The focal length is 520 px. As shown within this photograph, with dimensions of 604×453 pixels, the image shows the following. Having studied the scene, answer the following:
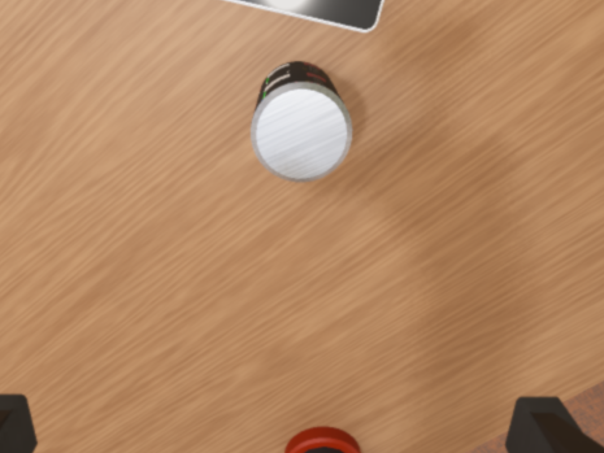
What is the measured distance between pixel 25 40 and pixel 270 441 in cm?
48.2

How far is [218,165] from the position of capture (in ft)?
1.533

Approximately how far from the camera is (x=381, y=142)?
0.464 m

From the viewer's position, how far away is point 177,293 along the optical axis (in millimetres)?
520

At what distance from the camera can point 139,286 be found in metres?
0.515

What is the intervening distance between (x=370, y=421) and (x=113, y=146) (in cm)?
40.5

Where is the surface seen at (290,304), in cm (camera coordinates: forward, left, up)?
(52.9, 1.2, -7.9)

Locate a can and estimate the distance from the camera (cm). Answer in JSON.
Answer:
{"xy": [300, 123], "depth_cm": 33.2}

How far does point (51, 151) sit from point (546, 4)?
0.433 m

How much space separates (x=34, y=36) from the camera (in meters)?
0.418

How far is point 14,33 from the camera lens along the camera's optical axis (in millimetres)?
416

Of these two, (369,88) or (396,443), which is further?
(396,443)

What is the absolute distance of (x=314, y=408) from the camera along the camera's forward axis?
0.585 meters

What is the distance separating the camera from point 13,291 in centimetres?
51.3

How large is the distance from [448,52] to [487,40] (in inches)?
1.25

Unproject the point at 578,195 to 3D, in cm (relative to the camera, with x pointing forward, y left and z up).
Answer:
(49.0, -25.3, 2.9)
